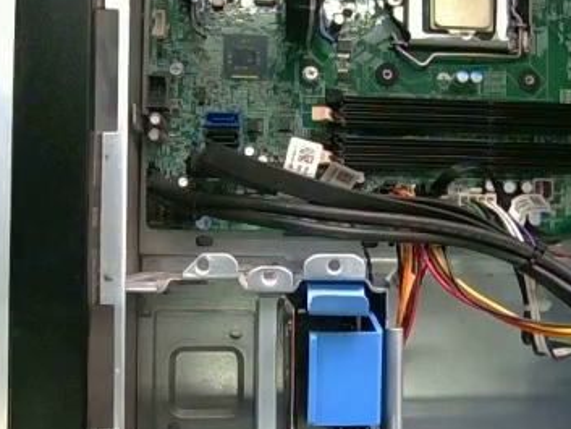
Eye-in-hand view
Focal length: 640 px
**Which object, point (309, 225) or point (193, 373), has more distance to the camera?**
Point (193, 373)

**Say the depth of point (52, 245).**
About 16cm

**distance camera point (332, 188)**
About 25cm

